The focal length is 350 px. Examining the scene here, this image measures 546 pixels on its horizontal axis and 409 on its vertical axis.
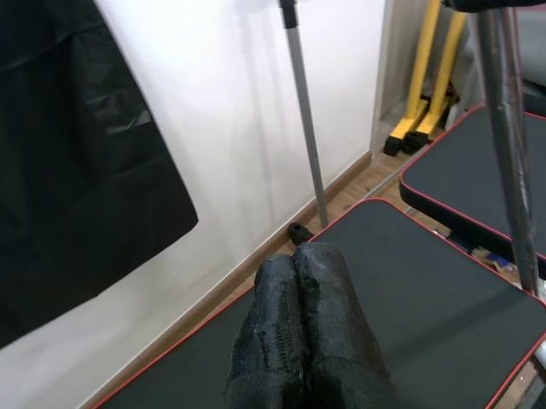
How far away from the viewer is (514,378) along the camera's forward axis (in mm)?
378

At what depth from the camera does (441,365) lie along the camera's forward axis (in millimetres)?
389

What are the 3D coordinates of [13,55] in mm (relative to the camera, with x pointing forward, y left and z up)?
(374, 286, 160)

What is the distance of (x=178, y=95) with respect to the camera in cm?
59.9

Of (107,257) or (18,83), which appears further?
(107,257)

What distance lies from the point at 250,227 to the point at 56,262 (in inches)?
20.69

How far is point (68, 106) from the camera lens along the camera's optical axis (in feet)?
1.43

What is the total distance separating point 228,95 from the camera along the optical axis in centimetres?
68.9

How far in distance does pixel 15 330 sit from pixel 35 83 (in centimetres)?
37.5

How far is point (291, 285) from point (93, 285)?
604 mm

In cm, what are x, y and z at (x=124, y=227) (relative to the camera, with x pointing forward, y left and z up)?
(57.4, 25.2, -4.1)

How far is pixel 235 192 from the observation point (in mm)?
851

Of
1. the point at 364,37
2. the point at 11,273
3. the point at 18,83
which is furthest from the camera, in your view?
the point at 364,37

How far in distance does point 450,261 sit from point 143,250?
50.1cm

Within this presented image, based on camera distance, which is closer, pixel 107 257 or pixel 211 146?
pixel 107 257

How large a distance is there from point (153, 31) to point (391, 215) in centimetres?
44.9

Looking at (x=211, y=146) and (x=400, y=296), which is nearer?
(x=400, y=296)

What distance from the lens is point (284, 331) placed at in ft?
0.22

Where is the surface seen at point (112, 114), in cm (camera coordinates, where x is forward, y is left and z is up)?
(47.8, 22.8, 12.3)

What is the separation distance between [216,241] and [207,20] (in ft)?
1.69

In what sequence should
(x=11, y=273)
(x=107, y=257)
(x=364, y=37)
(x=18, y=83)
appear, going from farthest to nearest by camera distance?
(x=364, y=37) > (x=107, y=257) > (x=11, y=273) > (x=18, y=83)

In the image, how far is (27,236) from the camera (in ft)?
1.54

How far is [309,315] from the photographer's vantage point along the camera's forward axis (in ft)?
0.23
